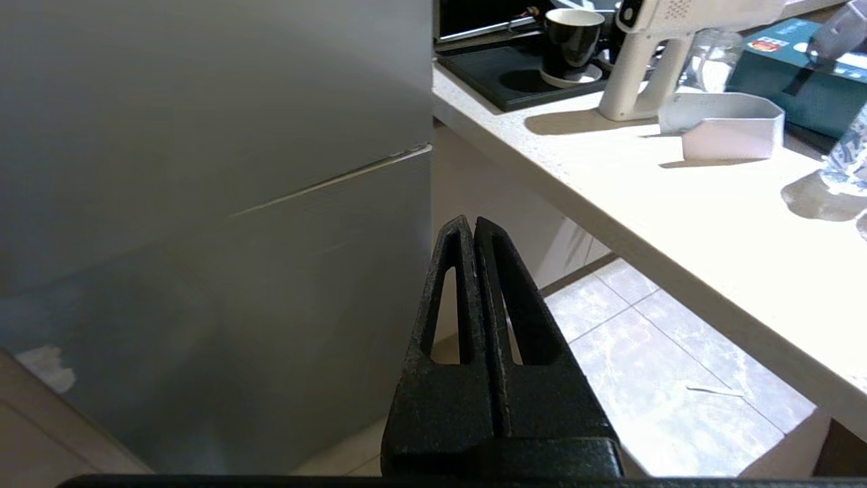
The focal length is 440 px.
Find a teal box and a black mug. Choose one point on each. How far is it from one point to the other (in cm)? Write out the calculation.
Teal box: pixel (820, 93), depth ~ 59.6 cm
Black mug: pixel (573, 24), depth ~ 67.2 cm
Difference across the image ~ 34.4 cm
Depth difference = 67.2 - 59.6 = 7.6 cm
Total distance = sqrt(difference across the image**2 + depth difference**2) = sqrt(34.4**2 + 7.6**2) = 35.2 cm
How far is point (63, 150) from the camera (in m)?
0.447
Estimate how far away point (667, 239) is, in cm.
46.5
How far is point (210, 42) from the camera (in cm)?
46.2
